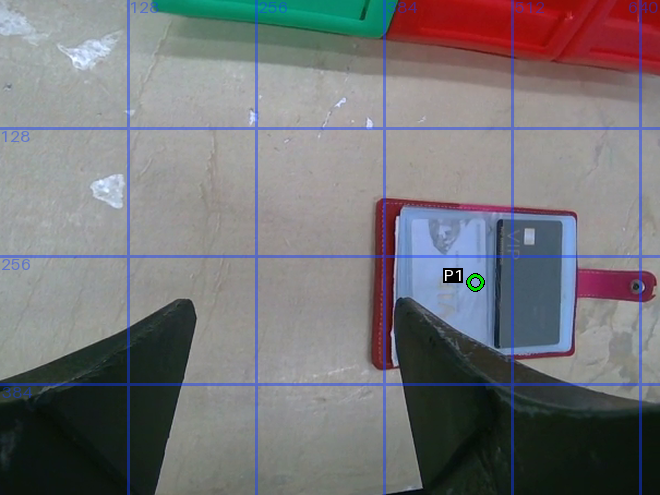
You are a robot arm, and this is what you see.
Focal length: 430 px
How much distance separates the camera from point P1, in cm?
27.1 centimeters.
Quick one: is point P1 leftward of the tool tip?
No.
